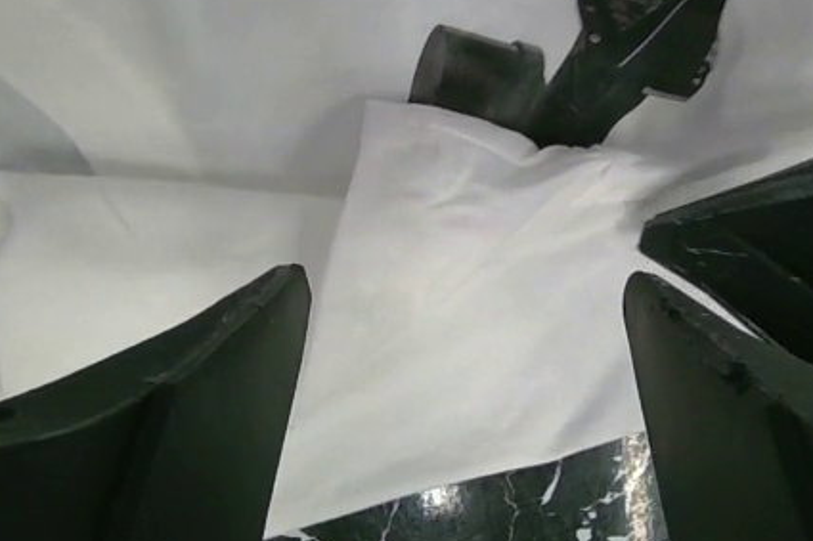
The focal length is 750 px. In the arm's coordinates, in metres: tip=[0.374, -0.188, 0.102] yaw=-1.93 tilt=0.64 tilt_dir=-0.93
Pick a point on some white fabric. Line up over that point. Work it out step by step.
White fabric: pixel (71, 270)
Where the gripper would land: (360, 165)
Offset right in the picture: about -0.080 m
Offset up in the picture: about -0.016 m
Picture right, in the arm's axes = (cos(yaw), sin(yaw)) = (cos(-1.93), sin(-1.93)) = (-0.352, -0.936)
Picture up, in the arm's axes = (-sin(yaw), cos(yaw)) = (0.936, -0.352)
Move = offset right * picture right + offset up * picture up = -0.080 * (-0.352, -0.936) + (-0.016) * (0.936, -0.352) = (0.013, 0.081) m
Target = tip + move = (0.374, -0.188) + (0.013, 0.081) = (0.387, -0.107) m
Length of the move = sqrt(0.013^2 + 0.081^2) = 0.082 m
Lined up before moving (within 0.02 m)? 0.082 >= 0.02, so no
